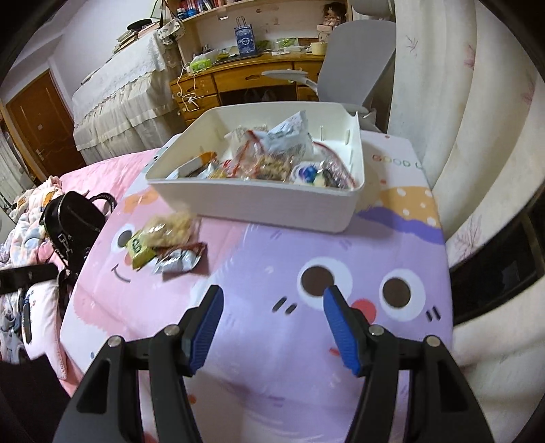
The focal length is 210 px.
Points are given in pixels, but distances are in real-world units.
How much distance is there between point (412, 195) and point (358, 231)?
0.134 metres

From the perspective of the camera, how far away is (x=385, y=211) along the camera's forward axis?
0.926 ft

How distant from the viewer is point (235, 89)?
1.034 m

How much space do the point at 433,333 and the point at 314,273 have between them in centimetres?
17.5

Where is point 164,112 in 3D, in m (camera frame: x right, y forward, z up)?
(-0.787, 1.172, 0.884)

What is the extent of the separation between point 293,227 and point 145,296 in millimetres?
243

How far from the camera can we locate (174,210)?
13.01 inches

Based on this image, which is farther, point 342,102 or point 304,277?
point 342,102

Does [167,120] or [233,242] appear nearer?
[233,242]

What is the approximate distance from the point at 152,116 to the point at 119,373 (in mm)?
1632

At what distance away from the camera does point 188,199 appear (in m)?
0.288

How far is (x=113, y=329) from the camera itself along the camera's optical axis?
233mm

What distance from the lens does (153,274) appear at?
0.915 feet

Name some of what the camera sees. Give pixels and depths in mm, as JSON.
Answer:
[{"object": "blue-white pouch", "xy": [290, 140], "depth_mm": 295}]

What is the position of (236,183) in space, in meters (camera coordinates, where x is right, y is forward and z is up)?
(-0.042, 0.230, 0.058)

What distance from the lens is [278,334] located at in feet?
0.700

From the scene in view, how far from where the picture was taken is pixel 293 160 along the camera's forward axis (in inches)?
11.80

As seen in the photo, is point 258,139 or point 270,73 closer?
point 258,139
